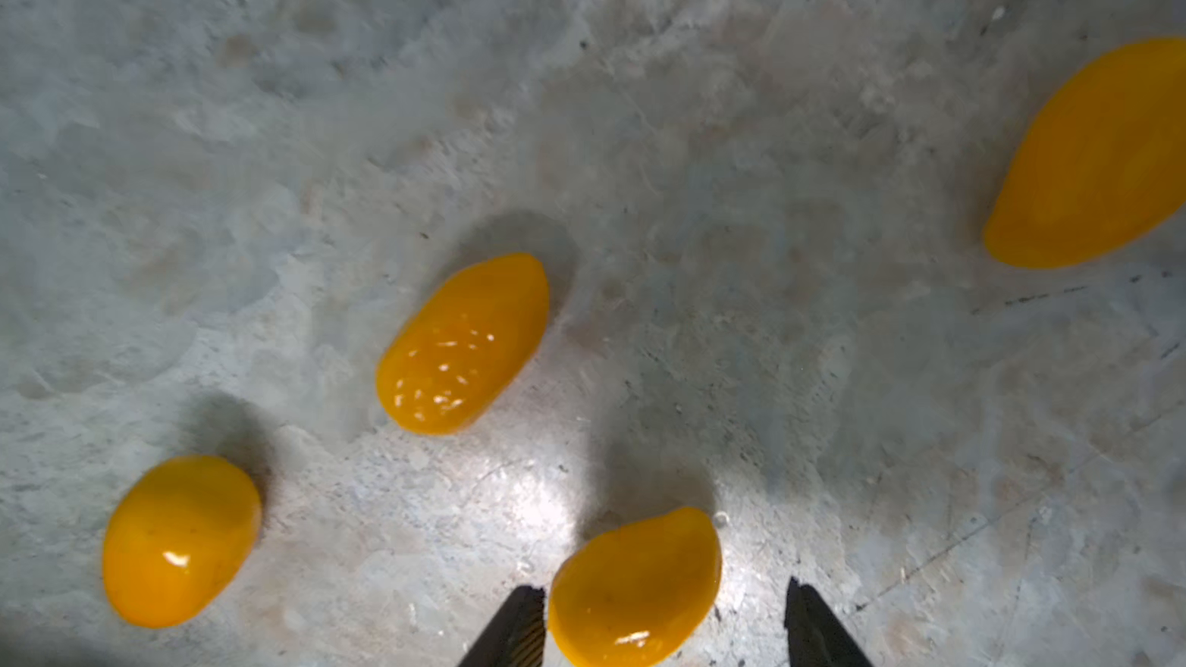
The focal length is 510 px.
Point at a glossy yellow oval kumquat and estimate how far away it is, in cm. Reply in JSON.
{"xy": [469, 339], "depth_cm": 9.1}
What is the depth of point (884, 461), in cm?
11.3
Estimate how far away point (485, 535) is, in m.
0.121
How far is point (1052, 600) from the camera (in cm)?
11.7
